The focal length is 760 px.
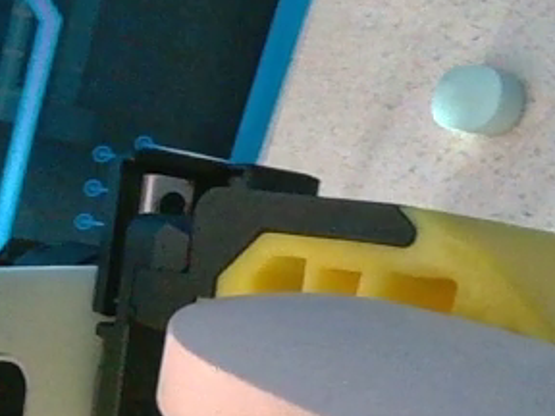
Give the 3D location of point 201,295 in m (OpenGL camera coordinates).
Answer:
(-0.012, -0.014, -0.122)

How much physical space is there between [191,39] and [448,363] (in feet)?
2.31

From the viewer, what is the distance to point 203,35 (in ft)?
2.45

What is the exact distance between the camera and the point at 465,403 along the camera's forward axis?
6.2 centimetres

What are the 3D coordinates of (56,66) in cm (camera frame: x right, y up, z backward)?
(-20.7, 13.3, -69.5)

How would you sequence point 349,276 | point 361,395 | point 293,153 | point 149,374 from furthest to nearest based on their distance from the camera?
1. point 293,153
2. point 149,374
3. point 349,276
4. point 361,395

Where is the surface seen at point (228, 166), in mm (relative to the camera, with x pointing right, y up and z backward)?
(-11, 9, -160)

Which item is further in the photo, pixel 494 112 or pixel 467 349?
pixel 494 112

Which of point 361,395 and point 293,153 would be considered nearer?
point 361,395

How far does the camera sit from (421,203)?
52.4 cm

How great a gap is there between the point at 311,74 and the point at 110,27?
19.7 centimetres

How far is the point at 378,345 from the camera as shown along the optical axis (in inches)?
2.90

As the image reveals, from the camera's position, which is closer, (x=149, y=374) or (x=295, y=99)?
(x=149, y=374)

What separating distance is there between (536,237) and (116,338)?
0.246 ft

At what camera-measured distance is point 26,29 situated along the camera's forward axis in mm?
671

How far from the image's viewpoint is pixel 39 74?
691 mm

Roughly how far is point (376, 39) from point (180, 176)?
0.47m

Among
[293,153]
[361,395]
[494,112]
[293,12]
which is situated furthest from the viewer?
[293,12]

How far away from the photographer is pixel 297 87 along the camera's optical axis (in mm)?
689

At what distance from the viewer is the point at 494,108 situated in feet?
1.46

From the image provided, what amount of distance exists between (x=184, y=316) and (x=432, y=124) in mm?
465

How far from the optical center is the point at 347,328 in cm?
7.8
